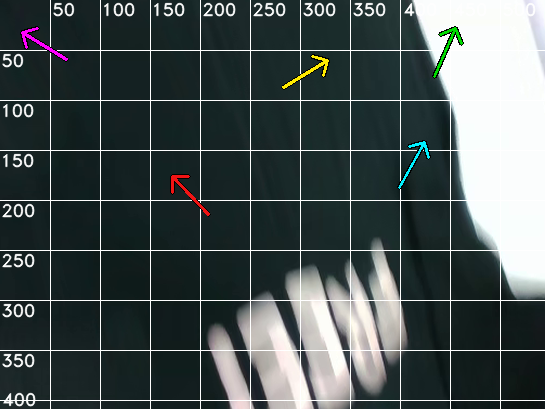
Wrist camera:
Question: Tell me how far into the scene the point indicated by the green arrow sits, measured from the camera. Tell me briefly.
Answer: Somewhere near 62.9 cm.

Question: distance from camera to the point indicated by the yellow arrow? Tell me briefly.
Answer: Close to 41.4 cm.

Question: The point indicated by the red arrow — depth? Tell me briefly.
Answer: Its depth is about 28.8 cm.

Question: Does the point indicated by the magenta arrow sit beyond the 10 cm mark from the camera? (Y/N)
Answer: Y

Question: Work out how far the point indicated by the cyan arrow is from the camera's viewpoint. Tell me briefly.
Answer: Roughly 49.7 cm from the viewpoint.

